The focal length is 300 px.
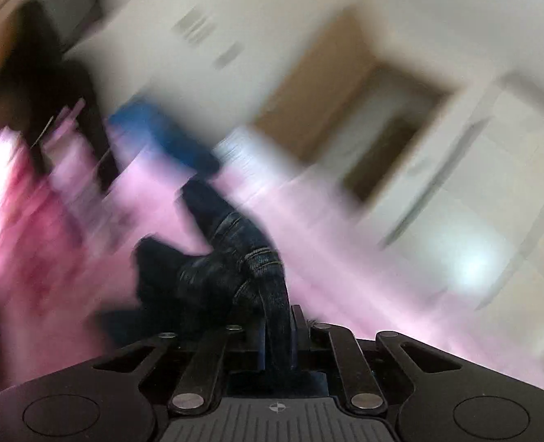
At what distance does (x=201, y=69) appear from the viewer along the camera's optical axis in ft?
5.549

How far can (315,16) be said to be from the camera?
6.125 feet

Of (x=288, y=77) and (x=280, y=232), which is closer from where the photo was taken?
(x=280, y=232)

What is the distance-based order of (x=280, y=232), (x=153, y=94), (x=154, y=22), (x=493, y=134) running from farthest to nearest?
(x=493, y=134) > (x=153, y=94) > (x=154, y=22) > (x=280, y=232)

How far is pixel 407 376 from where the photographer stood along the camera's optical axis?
0.059 meters

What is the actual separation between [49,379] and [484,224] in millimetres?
2394

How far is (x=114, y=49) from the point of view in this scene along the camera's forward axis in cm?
132.1

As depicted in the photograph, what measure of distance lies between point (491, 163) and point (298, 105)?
1584mm

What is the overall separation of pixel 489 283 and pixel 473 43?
179.8cm

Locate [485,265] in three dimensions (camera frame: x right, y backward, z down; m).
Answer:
(1.517, -1.778, 0.291)

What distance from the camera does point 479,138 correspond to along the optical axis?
196.1 cm

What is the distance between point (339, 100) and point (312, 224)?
210.2 cm

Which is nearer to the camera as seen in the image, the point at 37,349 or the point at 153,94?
the point at 37,349

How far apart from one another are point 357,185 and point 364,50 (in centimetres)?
149.8

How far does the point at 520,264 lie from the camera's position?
1.624 m

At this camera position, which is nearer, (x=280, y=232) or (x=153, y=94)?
(x=280, y=232)

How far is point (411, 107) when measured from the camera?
276.9 cm

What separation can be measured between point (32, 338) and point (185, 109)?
186.6cm

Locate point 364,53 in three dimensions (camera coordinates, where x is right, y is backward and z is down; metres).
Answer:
(0.821, -2.377, -1.525)

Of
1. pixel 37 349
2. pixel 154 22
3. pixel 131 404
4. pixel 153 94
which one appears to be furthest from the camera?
pixel 153 94

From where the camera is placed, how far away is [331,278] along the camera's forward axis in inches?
30.09

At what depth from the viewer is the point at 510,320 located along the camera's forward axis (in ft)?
5.206

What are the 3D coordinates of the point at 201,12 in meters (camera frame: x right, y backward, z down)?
(-0.412, -1.452, -1.229)
